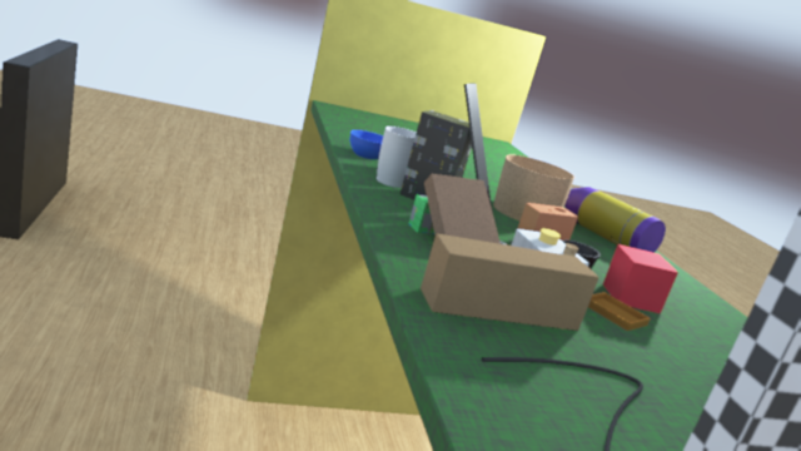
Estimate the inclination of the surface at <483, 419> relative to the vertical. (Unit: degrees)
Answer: 90
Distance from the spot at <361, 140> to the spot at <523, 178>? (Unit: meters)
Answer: 0.321
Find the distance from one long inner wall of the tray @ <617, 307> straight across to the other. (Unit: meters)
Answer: 0.045
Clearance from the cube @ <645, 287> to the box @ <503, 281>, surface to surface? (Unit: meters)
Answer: 0.112
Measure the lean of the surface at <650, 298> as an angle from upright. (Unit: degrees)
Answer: 0
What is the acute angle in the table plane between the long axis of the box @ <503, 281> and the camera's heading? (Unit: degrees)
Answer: 73
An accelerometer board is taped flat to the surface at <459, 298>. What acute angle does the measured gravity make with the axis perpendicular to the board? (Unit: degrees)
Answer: 90
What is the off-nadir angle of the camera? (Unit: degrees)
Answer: 71
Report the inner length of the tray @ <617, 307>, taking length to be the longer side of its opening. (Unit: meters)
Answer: 0.065
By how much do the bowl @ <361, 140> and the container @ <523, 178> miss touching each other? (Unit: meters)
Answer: 0.225
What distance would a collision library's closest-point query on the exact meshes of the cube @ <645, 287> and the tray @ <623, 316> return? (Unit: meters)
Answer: 0.012
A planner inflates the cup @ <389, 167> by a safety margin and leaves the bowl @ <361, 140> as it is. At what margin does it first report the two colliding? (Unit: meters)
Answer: 0.082
